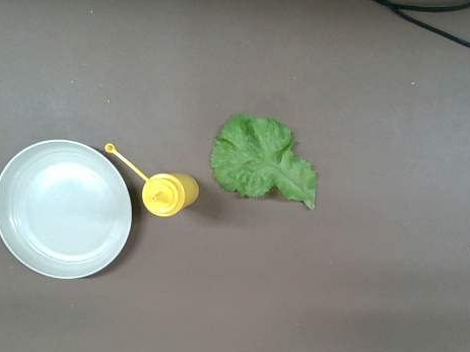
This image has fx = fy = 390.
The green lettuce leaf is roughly 14.3 centimetres across.
